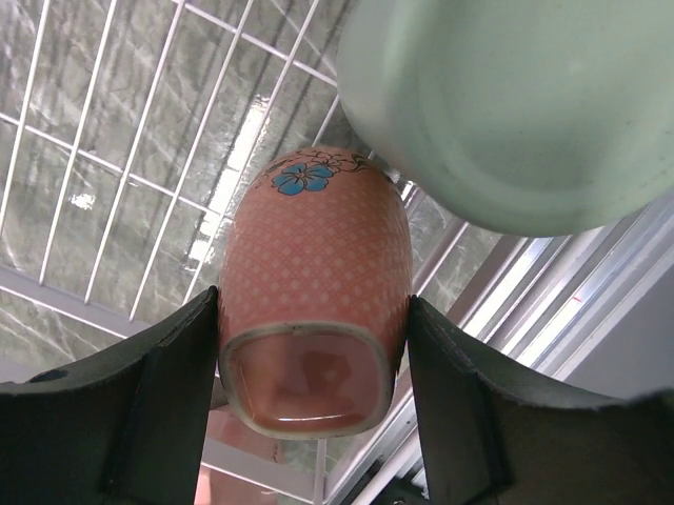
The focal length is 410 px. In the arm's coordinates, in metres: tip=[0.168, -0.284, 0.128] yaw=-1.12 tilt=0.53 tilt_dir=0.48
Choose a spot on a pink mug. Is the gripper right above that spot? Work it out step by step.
Pink mug: at (317, 276)
Going straight down, the gripper lands at: (319, 304)
Offset right in the image ≈ 0.001 m
Offset up in the image ≈ 0.024 m
Image right, in the arm's axes = (cos(yaw), sin(yaw)) = (cos(-1.12), sin(-1.12)) = (0.436, -0.900)
Image up, in the arm's axes = (-sin(yaw), cos(yaw)) = (0.900, 0.436)
Move = offset right * image right + offset up * image up = 0.001 * (0.436, -0.900) + 0.024 * (0.900, 0.436) = (0.022, 0.010) m
Goal = tip + move = (0.168, -0.284) + (0.022, 0.010) = (0.190, -0.274) m
Length of the move = sqrt(0.022^2 + 0.010^2) = 0.024 m
Lined up (within 0.02 m)? 0.024 >= 0.02, so no
